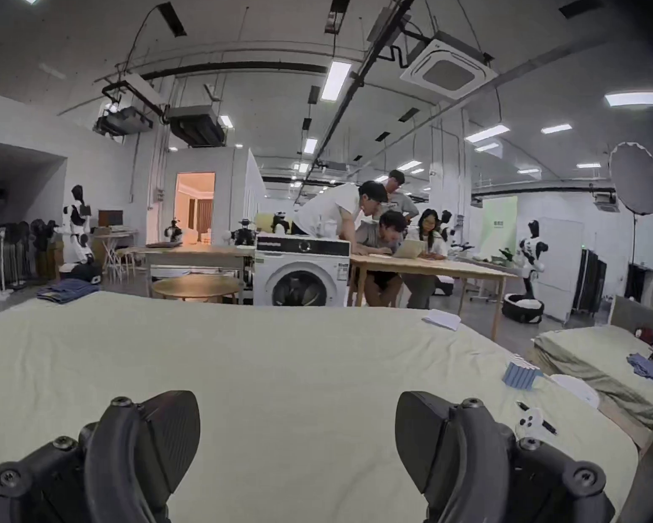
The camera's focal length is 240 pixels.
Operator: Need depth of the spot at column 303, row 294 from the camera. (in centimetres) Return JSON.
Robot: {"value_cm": 160.2}
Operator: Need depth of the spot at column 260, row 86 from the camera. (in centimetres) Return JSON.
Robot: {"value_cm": 554.2}
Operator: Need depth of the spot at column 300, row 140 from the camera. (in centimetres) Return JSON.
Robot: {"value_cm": 825.4}
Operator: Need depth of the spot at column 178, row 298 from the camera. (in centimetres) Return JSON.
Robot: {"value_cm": 137.1}
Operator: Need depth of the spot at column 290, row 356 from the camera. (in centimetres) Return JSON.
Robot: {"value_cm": 55.8}
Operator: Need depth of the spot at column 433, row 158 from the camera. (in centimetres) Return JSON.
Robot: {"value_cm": 635.6}
